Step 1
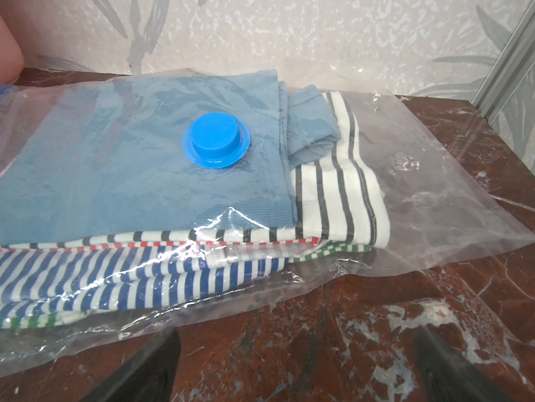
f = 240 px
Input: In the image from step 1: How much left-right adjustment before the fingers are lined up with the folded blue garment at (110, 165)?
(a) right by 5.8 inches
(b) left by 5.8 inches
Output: (b) left by 5.8 inches
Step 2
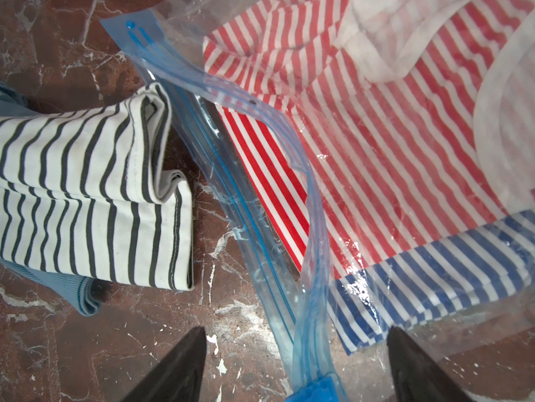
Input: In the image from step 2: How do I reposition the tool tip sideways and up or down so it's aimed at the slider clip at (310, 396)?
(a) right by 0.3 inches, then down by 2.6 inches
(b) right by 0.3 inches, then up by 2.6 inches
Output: (a) right by 0.3 inches, then down by 2.6 inches
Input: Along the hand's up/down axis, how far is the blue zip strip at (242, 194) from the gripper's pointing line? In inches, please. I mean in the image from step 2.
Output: Up by 0.1 inches
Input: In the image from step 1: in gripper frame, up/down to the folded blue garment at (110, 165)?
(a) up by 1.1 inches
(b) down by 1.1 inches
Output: (a) up by 1.1 inches
